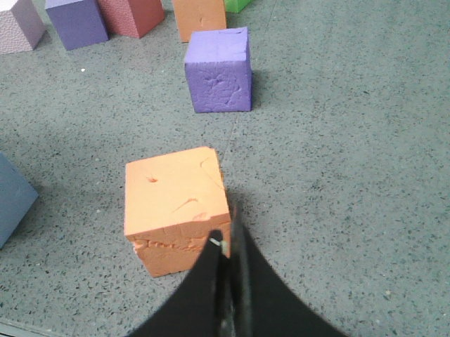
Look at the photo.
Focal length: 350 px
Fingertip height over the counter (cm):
12.4
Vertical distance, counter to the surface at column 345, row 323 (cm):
0.0
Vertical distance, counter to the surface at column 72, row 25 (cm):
3.1
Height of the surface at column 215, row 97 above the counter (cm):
2.0
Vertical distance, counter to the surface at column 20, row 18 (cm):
4.2
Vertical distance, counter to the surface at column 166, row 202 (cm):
6.0
